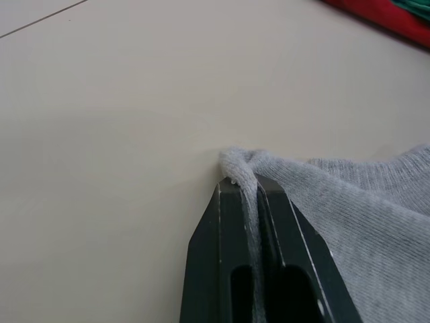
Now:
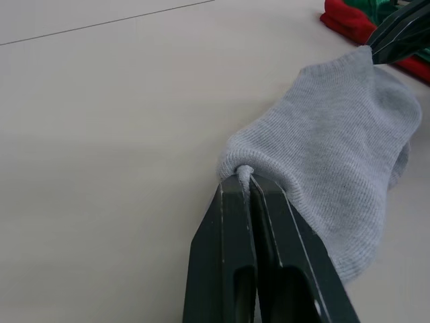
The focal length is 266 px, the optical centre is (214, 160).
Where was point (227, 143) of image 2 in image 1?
moved
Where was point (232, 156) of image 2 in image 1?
moved
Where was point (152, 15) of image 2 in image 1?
[28, 30]
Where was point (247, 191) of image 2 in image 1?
on the gripper
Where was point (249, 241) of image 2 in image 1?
on the gripper
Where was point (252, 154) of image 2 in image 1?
moved
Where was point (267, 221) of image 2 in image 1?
on the gripper
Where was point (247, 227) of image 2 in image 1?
on the gripper
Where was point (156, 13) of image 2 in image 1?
[35, 26]
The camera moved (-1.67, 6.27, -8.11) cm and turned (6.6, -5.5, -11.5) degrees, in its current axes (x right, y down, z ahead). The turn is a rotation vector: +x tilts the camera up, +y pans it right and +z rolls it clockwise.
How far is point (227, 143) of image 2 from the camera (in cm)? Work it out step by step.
In image 1: it moved, so can't triangulate
Estimated depth ≈ 11.0 cm
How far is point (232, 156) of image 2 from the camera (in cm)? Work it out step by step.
In image 1: it moved, so can't triangulate
Estimated depth ≈ 10.2 cm
